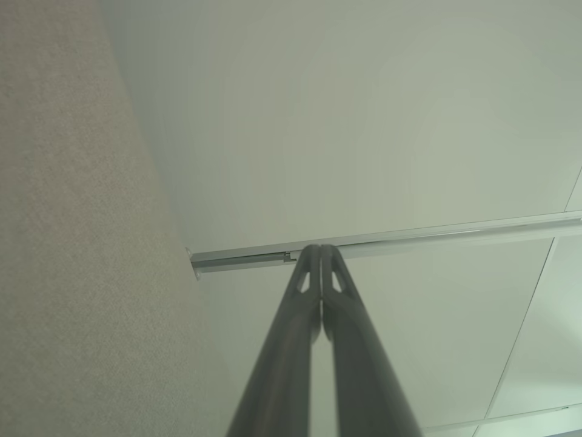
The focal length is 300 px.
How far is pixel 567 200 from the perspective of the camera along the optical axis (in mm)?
688

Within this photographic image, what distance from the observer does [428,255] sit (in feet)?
2.50

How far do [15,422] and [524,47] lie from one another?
0.85m

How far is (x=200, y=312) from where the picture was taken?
41.7 centimetres

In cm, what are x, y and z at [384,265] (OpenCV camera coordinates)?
(25.6, 12.9, 77.9)

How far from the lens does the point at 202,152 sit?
645mm

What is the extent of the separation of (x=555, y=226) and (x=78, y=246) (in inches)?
39.15

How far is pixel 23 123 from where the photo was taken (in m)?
0.18

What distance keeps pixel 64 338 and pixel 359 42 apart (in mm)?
603

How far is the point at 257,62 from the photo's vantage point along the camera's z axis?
566mm

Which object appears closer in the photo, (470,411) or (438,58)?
(438,58)

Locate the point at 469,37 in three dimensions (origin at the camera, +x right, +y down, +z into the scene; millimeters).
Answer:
(343, -351, 537)

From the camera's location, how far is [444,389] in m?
1.03

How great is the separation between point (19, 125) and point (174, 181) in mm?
503

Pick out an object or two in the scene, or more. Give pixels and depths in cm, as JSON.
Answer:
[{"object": "metal rail", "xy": [439, 233], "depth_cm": 73.4}]

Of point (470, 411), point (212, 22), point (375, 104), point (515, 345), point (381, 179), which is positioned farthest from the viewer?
point (470, 411)

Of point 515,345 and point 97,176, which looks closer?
point 97,176

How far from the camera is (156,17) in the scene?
531 millimetres
